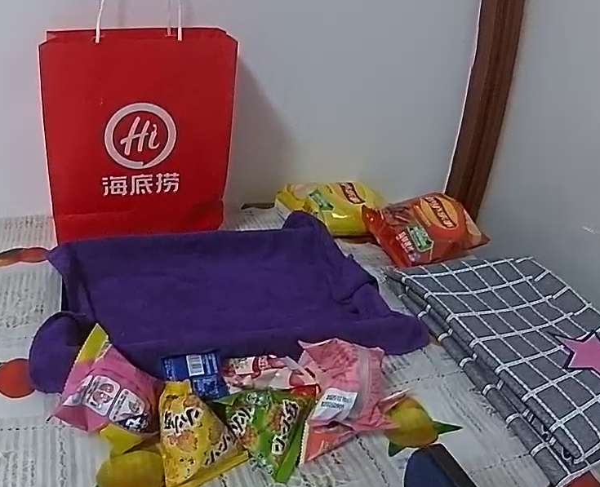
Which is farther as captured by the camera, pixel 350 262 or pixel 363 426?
pixel 350 262

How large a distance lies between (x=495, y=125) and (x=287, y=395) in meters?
0.682

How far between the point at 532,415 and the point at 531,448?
3.5cm

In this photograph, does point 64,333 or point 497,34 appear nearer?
point 64,333

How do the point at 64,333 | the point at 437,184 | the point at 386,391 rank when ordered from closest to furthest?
the point at 64,333, the point at 386,391, the point at 437,184

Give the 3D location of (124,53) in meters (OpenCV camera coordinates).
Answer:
(-0.185, -0.218, 0.507)

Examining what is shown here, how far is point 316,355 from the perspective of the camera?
1.303 ft

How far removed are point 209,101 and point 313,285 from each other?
252 millimetres

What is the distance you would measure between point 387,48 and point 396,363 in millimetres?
506

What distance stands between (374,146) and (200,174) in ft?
1.135

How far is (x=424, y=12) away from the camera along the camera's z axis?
75.0 cm

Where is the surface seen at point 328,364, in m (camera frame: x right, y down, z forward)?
(0.024, 0.095, 0.394)

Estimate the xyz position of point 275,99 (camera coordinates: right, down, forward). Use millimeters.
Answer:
(-31, -217, 738)

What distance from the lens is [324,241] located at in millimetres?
641

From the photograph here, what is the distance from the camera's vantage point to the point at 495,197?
2.899ft

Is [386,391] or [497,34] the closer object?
[386,391]

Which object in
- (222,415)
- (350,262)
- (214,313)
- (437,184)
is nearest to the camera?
(222,415)

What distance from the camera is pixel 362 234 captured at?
2.458ft

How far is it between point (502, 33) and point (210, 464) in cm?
81.0

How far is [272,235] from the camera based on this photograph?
64.2 centimetres

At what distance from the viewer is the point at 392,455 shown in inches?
15.26

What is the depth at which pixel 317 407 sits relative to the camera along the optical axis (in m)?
0.365

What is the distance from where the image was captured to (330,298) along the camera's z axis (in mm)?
580
